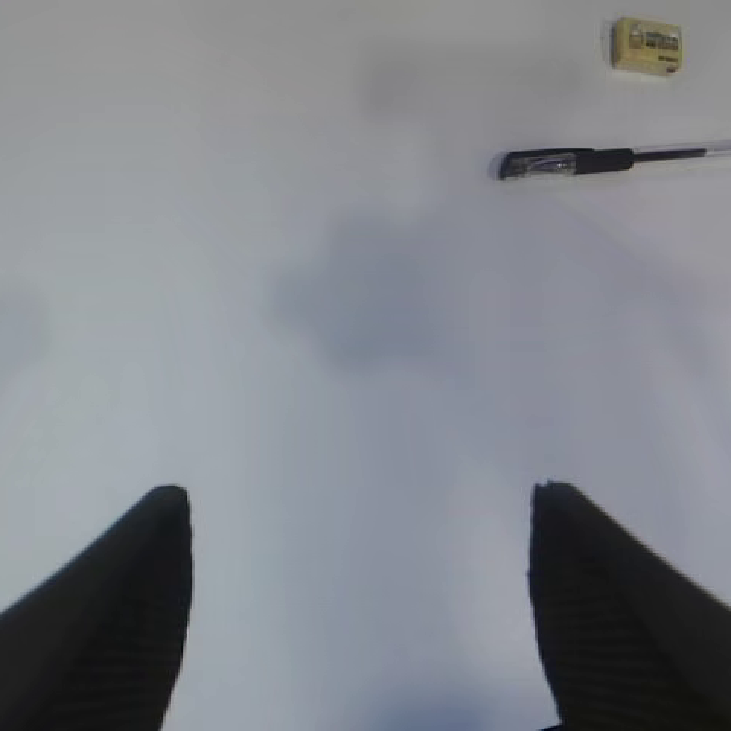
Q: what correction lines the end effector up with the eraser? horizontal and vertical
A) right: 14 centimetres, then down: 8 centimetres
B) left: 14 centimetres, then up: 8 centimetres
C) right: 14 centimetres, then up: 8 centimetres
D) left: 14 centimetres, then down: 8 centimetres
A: C
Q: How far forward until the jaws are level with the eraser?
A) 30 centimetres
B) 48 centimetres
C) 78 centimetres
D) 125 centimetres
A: A
